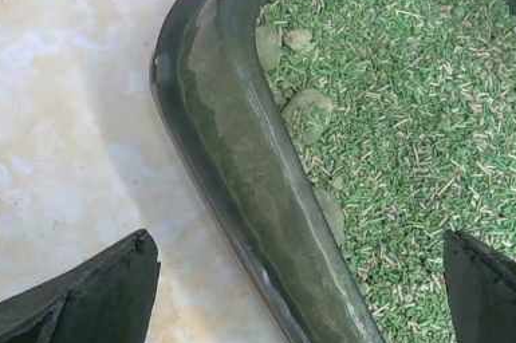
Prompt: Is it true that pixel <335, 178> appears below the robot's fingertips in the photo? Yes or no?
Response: No.

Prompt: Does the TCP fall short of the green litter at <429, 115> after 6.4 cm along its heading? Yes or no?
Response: Yes

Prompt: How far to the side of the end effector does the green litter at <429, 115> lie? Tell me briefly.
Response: Laterally, the green litter at <429, 115> lies away from the gripper tips by 3.0 in right.

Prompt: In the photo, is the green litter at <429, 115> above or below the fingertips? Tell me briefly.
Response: In the photo, the green litter at <429, 115> is above the fingertips.

